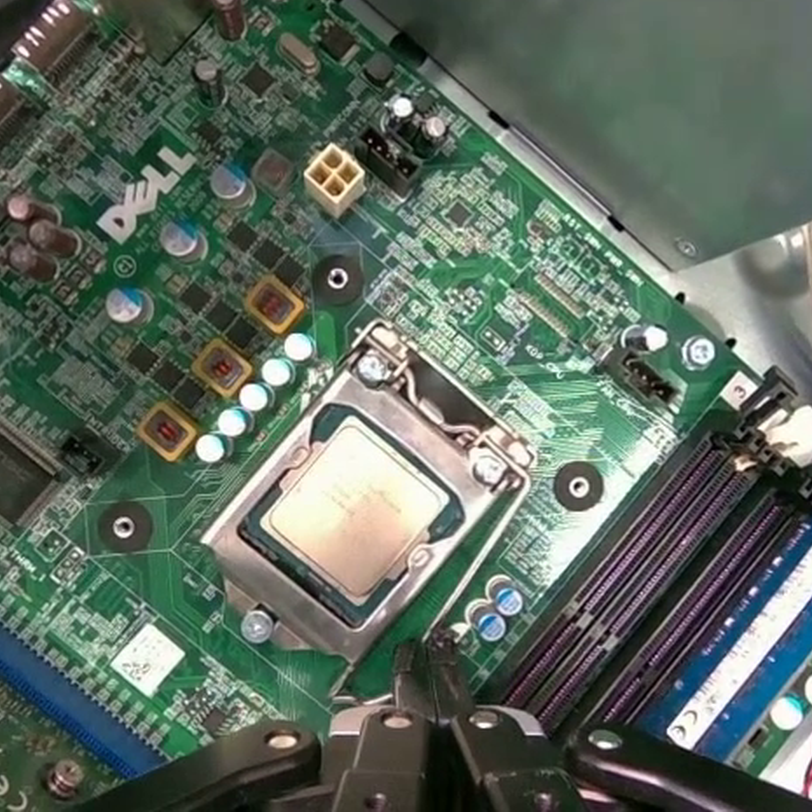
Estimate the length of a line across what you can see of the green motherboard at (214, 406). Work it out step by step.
True size ≈ 16.3 cm
Endpoints: (13, 633), (470, 118)
Size in the image = √((470 - 13)² + (633 - 118)²) = 689 px
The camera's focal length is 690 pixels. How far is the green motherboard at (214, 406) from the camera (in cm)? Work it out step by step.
Depth = focal length · true size / size in the image = 690 · 16.3 / 689 = 16.3 cm
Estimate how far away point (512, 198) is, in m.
0.167
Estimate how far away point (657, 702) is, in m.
0.157
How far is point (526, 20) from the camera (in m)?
0.137
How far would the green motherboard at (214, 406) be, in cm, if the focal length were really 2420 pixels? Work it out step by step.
Depth = focal length · true size / size in the image = 2420 · 16.3 / 689 = 57.3 cm
